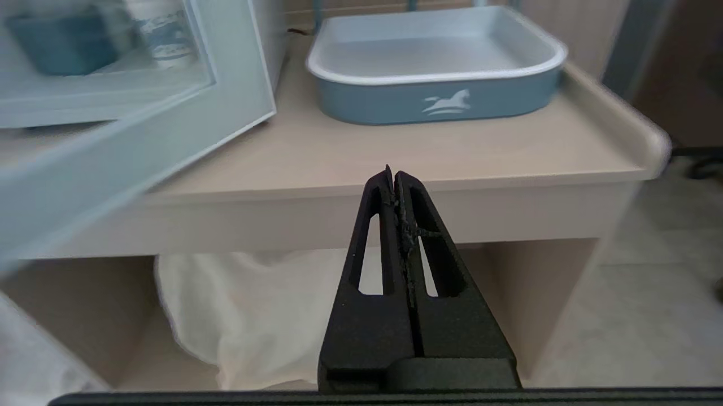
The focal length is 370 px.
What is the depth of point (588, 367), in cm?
104.2
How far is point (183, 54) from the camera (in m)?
0.516
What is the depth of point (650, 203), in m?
1.455
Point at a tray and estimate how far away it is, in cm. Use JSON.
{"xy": [440, 84], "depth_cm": 42.5}
